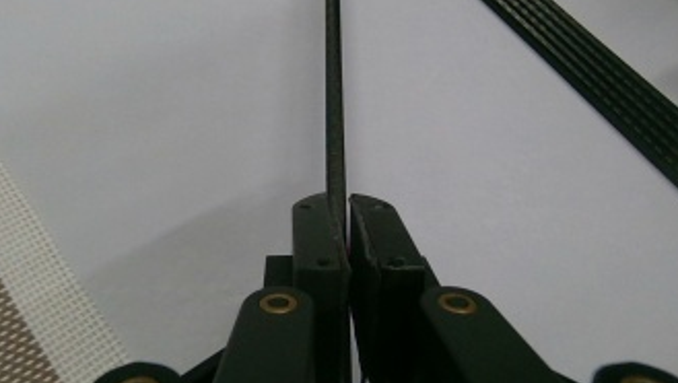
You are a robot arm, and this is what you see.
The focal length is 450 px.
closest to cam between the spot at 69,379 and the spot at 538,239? The spot at 69,379 is closer.
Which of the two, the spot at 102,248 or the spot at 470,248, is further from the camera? The spot at 470,248, I'd say.
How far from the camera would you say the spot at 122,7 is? 5.7 in or so.
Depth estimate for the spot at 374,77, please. Somewhere near 6.2 in.
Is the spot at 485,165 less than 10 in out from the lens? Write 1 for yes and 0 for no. 1
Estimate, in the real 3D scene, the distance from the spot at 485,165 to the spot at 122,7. I get 5.2 in.
